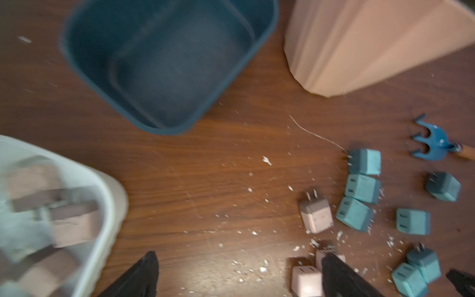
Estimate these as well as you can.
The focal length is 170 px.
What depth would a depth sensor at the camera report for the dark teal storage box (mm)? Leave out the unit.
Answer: 253
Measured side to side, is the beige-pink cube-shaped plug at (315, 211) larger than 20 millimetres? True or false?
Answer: True.
